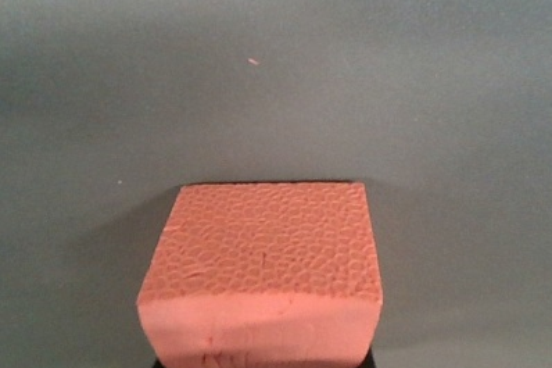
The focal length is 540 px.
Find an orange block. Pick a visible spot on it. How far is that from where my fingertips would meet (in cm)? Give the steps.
Where the fingertips would meet: at (267, 364), depth: about 16.4 cm
Orange block: at (261, 302), depth: about 12.2 cm
Forward = object depth - fingertip depth = 12.2 - 16.4 = -4.2 cm
Right of the fingertips: about 0.1 cm
Down from the fingertips: about -3.0 cm
Total distance = sqrt(forward^2 + right^2 + down^2) = sqrt((-4.2)^2 + 0.1^2 + (-3.0)^2) = 5.2 cm
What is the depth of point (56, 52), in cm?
16.3
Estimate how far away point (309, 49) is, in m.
0.17
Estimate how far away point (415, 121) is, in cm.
17.6
